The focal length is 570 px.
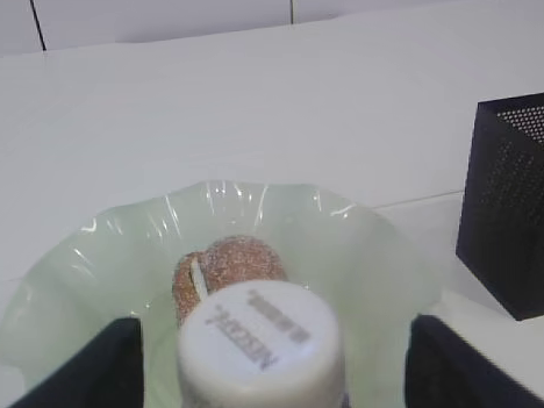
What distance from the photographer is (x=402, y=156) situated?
524 millimetres

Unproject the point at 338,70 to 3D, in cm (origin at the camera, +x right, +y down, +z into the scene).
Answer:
(8.7, -17.4, 74.5)

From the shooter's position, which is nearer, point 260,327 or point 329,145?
point 260,327

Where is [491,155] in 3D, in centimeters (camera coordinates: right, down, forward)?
(12.5, -2.8, 32.8)

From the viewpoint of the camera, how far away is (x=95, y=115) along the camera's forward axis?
652 millimetres

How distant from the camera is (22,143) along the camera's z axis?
1.955 ft

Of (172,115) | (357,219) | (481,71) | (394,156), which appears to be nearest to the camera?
(357,219)

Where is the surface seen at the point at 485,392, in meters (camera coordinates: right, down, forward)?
(0.032, 0.028, 0.087)

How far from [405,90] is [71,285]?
0.47 meters

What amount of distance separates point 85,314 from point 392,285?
17.0 centimetres

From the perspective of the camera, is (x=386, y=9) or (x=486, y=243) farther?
(x=386, y=9)

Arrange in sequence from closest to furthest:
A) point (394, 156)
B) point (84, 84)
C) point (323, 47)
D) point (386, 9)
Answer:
point (394, 156) → point (84, 84) → point (323, 47) → point (386, 9)

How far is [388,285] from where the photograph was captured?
30.5 cm

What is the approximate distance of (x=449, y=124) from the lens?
0.58 meters

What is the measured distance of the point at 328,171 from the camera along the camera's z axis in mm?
508

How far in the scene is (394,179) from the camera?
487 mm

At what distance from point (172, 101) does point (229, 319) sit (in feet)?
1.98

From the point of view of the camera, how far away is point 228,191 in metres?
0.38

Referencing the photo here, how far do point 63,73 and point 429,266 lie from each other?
25.70 inches

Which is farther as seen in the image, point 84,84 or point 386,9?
point 386,9

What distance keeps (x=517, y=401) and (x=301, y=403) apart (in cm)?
3.3

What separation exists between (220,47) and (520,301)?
65.2 centimetres

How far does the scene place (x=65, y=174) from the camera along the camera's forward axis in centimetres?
53.0
